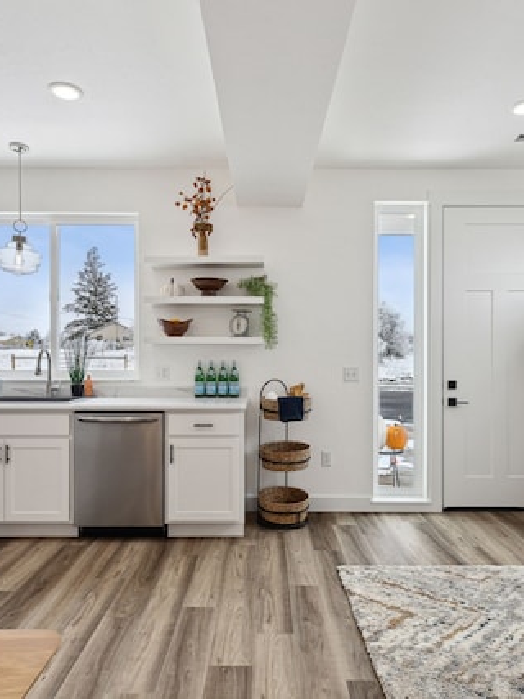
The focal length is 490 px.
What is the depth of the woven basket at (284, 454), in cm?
349.8
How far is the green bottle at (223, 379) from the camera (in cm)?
384.8
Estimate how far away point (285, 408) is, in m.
3.557
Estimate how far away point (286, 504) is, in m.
3.574
